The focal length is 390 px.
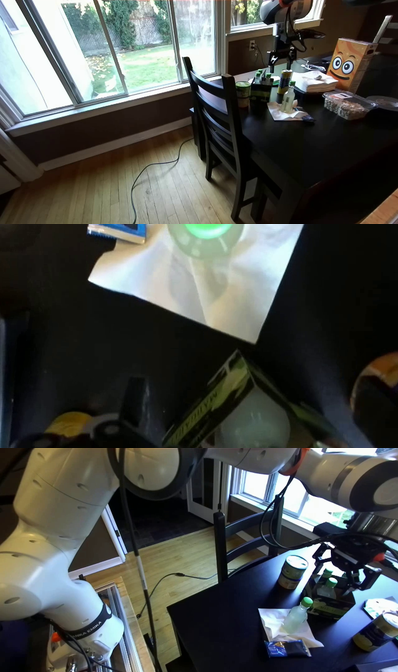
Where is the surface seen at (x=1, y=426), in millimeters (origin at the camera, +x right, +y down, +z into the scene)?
(-177, 81, 337)

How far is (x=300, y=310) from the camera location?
0.350 m

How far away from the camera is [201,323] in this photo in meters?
0.344

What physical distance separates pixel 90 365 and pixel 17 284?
9.9cm

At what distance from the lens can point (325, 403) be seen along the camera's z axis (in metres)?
0.367

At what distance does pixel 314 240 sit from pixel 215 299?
0.324 feet

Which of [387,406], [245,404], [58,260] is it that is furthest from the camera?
[58,260]

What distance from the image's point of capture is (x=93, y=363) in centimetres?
36.0

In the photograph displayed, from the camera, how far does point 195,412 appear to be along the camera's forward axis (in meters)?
0.331

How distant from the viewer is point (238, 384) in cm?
28.5

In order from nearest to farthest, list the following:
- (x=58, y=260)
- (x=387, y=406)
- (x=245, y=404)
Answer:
1. (x=387, y=406)
2. (x=245, y=404)
3. (x=58, y=260)

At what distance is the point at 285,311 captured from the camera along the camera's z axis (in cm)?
35.0

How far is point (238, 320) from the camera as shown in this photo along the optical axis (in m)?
0.341

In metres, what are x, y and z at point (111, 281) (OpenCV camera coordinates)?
(-0.074, -0.046, 0.324)

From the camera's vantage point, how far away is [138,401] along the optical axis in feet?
0.433

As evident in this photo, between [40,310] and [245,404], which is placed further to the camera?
[40,310]

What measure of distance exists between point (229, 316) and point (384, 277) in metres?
0.138

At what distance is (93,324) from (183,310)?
8.5cm

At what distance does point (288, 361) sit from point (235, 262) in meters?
0.104

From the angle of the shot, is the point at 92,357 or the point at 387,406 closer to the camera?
the point at 387,406

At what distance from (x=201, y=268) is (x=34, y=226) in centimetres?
15.1

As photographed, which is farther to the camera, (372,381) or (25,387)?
(25,387)

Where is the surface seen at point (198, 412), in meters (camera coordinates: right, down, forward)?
(-0.001, 0.065, 0.324)
